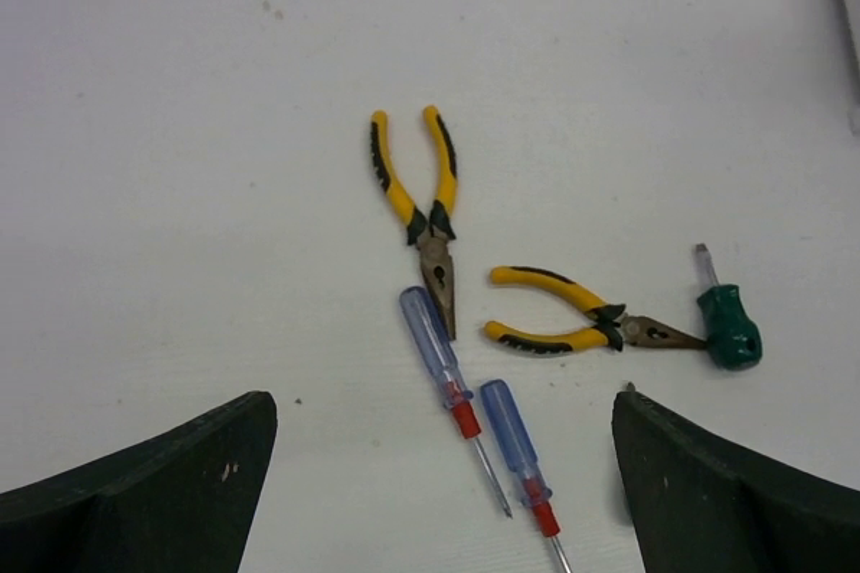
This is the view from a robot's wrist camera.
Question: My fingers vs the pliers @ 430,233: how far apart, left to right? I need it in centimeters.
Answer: 1.7 cm left.

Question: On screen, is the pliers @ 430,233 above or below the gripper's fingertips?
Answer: Above.

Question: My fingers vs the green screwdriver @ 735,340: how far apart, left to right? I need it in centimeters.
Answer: 18.7 cm right.

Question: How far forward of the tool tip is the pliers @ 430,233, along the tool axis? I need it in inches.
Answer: 8.2 in.

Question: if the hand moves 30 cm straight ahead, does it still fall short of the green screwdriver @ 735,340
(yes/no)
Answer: No.

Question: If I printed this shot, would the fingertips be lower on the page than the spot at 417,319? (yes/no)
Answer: Yes.

